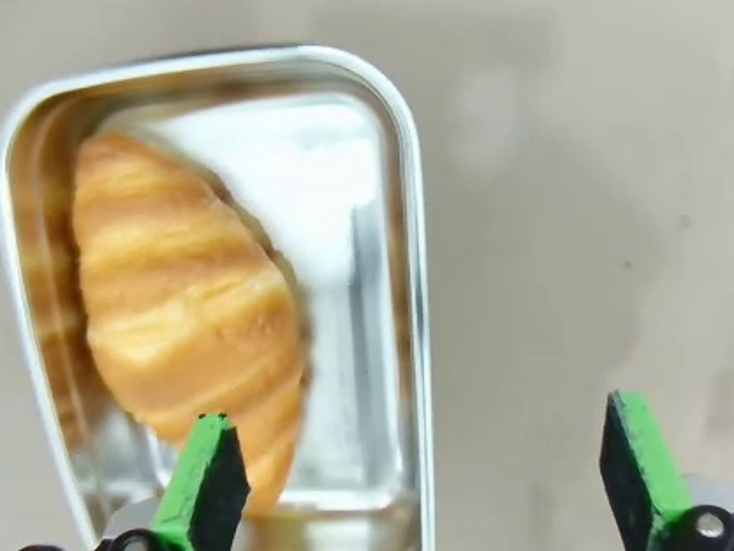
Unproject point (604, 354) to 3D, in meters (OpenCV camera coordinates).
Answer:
(0.089, 0.030, 0.228)

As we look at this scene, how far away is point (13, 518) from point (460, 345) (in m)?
0.24

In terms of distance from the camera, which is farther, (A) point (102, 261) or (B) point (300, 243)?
(B) point (300, 243)

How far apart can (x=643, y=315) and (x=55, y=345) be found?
20.8 centimetres

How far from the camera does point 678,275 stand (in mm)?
217

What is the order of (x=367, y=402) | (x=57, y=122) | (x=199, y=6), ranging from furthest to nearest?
(x=367, y=402) > (x=199, y=6) > (x=57, y=122)

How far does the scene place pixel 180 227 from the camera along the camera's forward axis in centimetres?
19.3

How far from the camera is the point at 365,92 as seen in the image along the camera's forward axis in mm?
207

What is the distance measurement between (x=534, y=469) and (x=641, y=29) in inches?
6.80

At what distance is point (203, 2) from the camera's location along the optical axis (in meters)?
0.20

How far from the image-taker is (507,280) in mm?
224

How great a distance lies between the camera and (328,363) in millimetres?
237

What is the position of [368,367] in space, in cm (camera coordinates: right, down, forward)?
(0.0, 3.4, 23.7)

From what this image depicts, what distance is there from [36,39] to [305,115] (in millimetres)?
113

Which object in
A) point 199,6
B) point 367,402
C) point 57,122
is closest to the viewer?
point 57,122

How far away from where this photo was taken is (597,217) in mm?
215

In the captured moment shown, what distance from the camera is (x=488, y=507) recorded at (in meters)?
0.25

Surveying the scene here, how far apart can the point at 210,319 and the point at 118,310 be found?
0.03m

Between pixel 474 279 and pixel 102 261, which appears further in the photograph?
pixel 474 279

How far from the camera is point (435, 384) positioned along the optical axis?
9.32 inches

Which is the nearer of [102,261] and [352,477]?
[102,261]

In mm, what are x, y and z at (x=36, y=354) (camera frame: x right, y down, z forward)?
(-105, 25, 185)

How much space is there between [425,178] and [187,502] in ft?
0.47
